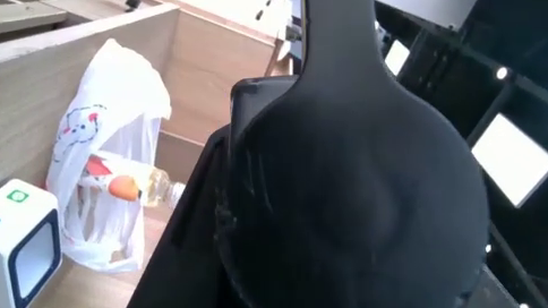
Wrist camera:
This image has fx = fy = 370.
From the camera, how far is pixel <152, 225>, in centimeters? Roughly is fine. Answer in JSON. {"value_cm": 88}
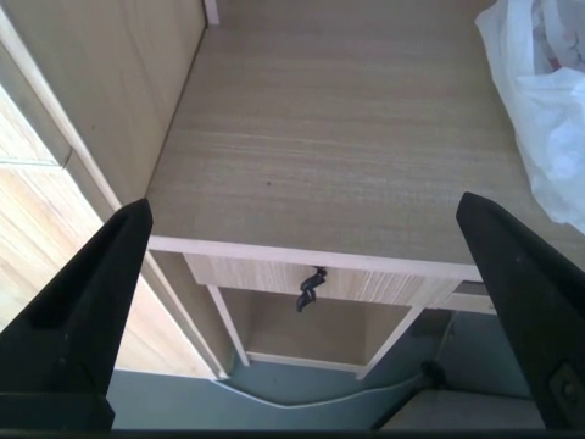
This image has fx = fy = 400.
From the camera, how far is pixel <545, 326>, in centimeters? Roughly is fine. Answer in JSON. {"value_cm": 9}
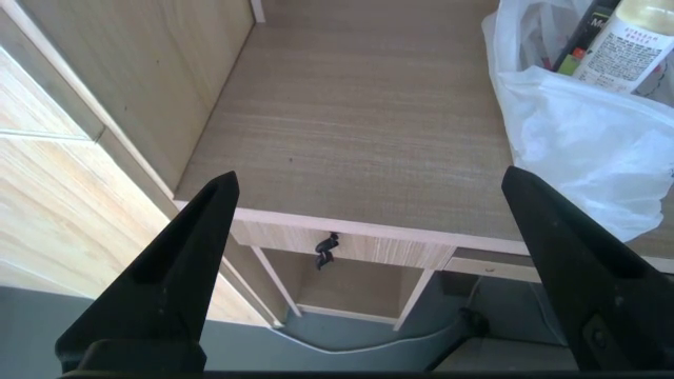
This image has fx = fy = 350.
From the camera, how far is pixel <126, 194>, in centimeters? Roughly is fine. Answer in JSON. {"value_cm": 36}
